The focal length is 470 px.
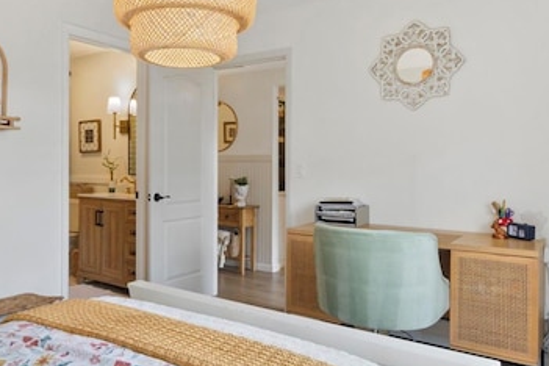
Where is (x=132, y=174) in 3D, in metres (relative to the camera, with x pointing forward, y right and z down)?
(4.95, -1.57, -0.10)

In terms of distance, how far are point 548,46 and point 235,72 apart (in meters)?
3.24

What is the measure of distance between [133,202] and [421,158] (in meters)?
2.31

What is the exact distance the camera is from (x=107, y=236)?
13.6 ft

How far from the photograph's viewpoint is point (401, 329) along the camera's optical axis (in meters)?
2.21

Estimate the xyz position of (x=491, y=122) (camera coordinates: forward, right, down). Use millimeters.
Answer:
(3031, 1287, -367)

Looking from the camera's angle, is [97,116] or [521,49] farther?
[97,116]

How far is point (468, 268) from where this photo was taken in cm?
253

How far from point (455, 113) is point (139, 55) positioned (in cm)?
215

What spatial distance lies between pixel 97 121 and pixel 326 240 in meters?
3.79

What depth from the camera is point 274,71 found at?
5129 millimetres

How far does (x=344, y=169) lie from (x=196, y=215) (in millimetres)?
1345

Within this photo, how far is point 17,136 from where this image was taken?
8.87 ft

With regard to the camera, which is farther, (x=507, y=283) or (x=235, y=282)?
(x=235, y=282)

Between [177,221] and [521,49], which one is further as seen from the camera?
[177,221]

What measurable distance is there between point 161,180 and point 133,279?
3.15ft

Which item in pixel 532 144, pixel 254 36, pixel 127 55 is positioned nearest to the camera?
pixel 532 144

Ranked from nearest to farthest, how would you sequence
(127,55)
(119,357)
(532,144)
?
1. (119,357)
2. (532,144)
3. (127,55)

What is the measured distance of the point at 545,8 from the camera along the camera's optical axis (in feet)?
9.47

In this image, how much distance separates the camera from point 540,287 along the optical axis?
2480 mm

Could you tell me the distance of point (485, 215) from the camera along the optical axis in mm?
3048

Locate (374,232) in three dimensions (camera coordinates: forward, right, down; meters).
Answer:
(2.19, 0.43, 0.22)

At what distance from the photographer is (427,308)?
2.25 m
